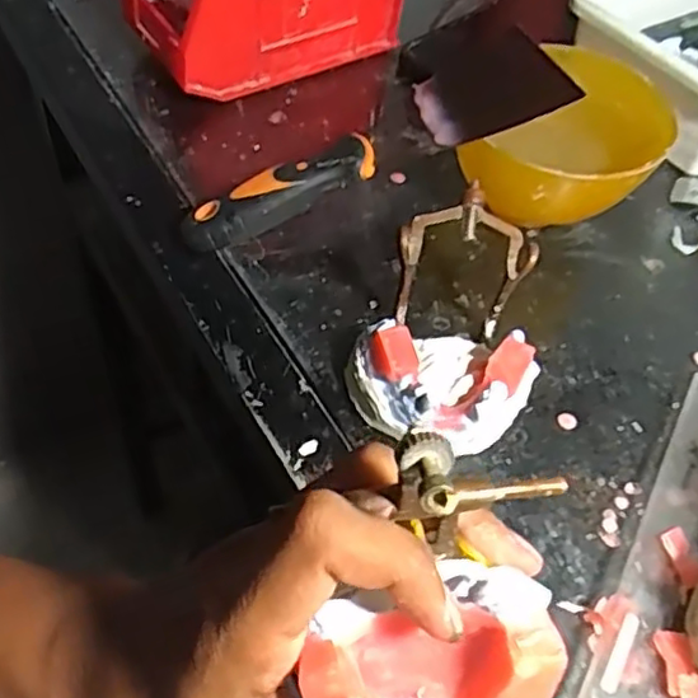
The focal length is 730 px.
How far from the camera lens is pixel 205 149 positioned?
46.4cm

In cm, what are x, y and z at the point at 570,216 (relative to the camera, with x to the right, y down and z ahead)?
(11.5, -6.9, 42.6)

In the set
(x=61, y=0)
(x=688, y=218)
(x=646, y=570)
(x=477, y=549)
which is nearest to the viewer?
(x=477, y=549)

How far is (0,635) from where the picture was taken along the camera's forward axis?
251mm

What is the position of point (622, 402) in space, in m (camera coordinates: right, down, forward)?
(0.130, 0.028, 0.383)

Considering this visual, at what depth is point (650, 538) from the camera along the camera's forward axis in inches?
12.83

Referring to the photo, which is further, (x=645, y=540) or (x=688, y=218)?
(x=688, y=218)

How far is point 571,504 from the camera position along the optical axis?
1.128 feet

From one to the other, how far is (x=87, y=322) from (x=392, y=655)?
70.4 centimetres

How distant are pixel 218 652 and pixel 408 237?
0.23 meters

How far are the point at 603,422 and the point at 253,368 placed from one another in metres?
0.17

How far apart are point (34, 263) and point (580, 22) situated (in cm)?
55.7

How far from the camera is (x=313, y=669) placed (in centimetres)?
18.8

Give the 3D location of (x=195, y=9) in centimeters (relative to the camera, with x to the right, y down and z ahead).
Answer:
(-9.2, -19.4, 43.3)

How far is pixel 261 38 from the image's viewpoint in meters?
0.48

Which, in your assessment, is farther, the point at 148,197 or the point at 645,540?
the point at 148,197

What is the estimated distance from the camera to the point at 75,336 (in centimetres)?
82.5

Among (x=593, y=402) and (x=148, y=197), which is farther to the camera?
(x=148, y=197)

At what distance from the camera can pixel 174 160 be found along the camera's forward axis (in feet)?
1.49

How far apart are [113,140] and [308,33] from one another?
0.14m

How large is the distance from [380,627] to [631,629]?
5.72 inches

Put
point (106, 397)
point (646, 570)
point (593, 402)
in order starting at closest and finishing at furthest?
point (646, 570) → point (593, 402) → point (106, 397)

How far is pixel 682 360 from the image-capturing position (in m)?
0.40
